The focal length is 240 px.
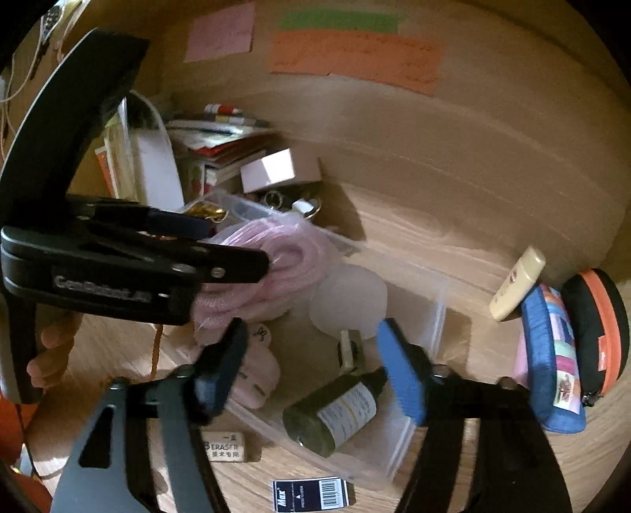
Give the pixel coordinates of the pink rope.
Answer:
(276, 261)

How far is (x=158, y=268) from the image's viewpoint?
2.80 inches

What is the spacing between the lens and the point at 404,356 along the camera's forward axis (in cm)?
8.0

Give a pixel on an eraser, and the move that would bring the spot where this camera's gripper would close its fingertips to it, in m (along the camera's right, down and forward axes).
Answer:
[225, 452], offset (-0.061, 0.095, -0.007)

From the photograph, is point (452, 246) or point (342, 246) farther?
point (452, 246)

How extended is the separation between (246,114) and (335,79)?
14.0 centimetres

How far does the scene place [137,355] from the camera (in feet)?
0.573

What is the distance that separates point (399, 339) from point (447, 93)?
0.246 metres

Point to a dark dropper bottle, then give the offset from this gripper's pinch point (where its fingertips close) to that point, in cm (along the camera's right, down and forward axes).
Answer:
[335, 410], offset (1.3, 4.9, -0.8)

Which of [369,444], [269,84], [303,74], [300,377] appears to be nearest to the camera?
[369,444]

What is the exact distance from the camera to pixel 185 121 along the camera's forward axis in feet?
0.831

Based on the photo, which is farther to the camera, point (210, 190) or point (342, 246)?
point (210, 190)

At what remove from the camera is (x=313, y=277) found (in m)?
0.177

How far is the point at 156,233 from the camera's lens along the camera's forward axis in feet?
0.494

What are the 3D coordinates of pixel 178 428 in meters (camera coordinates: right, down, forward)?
(-0.035, 0.043, 0.045)

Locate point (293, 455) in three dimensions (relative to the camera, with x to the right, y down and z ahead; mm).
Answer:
(-13, 140, 135)

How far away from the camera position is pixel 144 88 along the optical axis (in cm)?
28.4

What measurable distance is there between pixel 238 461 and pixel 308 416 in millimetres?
72

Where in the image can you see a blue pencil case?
(552, 355)

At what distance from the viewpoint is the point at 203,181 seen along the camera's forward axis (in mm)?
254

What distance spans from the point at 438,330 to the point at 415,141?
0.656 feet

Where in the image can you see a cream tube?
[517,284]
